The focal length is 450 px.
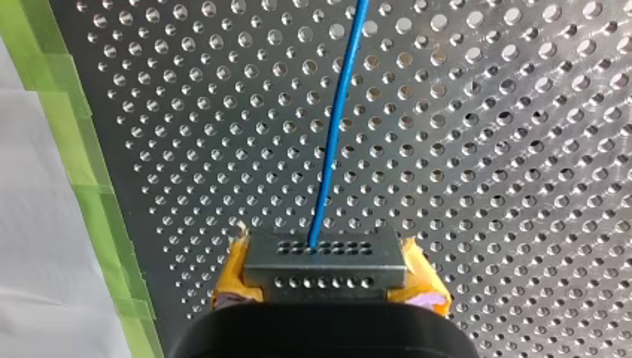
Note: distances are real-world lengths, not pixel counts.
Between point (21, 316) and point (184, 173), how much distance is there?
33.3 cm

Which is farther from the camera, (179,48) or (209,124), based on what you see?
(209,124)

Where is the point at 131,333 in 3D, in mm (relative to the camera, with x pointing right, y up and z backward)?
(-194, -148, -470)

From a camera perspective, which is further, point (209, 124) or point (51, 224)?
point (51, 224)

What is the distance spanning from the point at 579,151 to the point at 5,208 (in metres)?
0.485

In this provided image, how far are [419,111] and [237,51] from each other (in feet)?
0.409

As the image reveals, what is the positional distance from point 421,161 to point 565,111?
3.62 inches

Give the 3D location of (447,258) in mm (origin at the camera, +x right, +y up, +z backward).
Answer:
(100, -52, -346)

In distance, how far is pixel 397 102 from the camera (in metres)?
0.290

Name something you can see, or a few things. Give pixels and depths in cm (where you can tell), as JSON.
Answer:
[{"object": "blue cable", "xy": [336, 126]}, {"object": "perforated table", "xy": [483, 149], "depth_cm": 29.5}, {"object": "grey connector", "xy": [324, 261]}]

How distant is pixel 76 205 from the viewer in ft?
1.295

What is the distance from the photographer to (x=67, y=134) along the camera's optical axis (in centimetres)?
35.6

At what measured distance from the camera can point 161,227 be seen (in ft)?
1.266

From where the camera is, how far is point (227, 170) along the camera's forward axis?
34.3 centimetres

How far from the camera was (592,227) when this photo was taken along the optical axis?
1.016 feet

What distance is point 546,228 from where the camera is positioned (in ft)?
1.032

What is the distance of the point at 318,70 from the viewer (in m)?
0.290
